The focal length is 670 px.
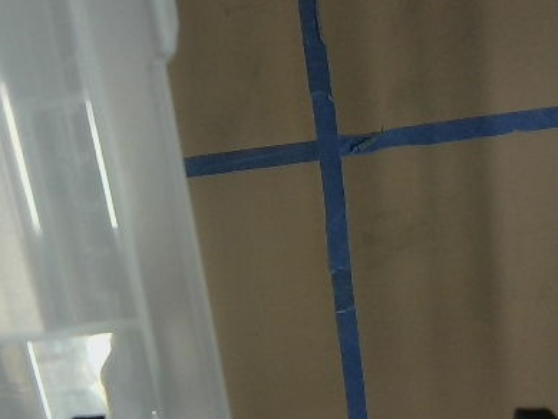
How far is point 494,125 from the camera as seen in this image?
0.309 meters

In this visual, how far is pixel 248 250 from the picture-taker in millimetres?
326

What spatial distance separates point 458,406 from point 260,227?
14.4 centimetres

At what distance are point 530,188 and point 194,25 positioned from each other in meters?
0.174

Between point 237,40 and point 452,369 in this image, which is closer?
point 237,40

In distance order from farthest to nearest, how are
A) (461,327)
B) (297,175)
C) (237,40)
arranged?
(461,327) → (297,175) → (237,40)

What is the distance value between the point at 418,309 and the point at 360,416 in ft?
0.223

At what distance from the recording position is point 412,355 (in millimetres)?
346

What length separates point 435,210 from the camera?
1.056 feet

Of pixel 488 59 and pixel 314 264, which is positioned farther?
pixel 314 264

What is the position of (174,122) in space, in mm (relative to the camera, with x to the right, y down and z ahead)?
(-48, -40, 305)

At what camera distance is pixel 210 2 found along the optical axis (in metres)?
0.289

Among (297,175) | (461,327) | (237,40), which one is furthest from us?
(461,327)

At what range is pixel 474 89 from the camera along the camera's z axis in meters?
0.304

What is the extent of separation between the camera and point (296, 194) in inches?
12.51

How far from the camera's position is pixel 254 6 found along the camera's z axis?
0.290 m

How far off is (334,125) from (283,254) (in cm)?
6.8

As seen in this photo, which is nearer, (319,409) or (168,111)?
(168,111)

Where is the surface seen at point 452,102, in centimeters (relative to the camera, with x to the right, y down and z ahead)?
(7.9, -4.9, 30.5)

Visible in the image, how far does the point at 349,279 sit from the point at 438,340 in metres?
0.058

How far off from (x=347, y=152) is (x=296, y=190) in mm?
30

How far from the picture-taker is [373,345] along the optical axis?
344mm

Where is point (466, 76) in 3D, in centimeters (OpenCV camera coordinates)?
(8.5, -6.0, 30.2)
